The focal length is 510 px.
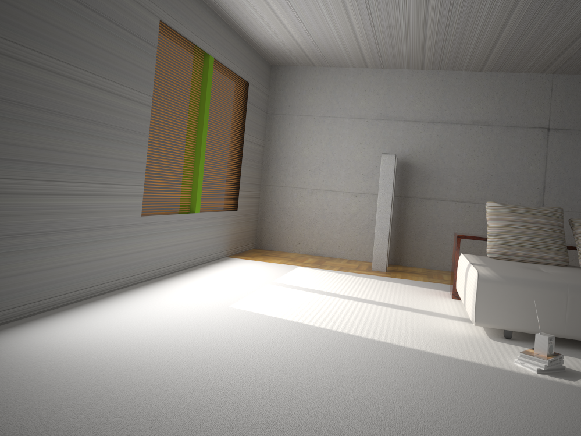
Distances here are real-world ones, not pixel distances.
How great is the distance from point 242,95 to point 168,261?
305cm

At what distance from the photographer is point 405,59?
755 centimetres

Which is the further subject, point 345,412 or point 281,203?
point 281,203

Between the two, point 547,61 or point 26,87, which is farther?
point 547,61

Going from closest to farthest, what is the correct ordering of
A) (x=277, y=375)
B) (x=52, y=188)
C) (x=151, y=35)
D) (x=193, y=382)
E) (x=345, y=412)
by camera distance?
1. (x=345, y=412)
2. (x=193, y=382)
3. (x=277, y=375)
4. (x=52, y=188)
5. (x=151, y=35)

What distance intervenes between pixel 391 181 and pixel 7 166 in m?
5.17

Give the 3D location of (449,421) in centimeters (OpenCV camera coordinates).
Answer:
(77, 98, 258)

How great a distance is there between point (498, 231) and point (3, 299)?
4.56 m

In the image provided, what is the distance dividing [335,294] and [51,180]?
3.01 metres

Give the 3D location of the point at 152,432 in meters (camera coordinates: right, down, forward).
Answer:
(-0.57, 0.89, 2.21)

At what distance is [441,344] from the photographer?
3907mm

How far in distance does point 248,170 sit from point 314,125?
1413mm

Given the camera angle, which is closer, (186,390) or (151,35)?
(186,390)

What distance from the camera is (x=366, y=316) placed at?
15.0 feet

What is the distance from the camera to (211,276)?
5.84m

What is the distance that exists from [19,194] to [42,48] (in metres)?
1.01

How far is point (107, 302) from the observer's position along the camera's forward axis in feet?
14.1

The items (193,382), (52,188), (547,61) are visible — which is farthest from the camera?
(547,61)

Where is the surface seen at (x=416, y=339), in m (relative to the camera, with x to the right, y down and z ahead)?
(0.96, 0.92, 3.99)

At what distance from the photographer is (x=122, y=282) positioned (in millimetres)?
4826

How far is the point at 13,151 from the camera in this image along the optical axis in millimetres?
3331

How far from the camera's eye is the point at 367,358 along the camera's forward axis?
343 cm

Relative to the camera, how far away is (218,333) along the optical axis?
3702 mm
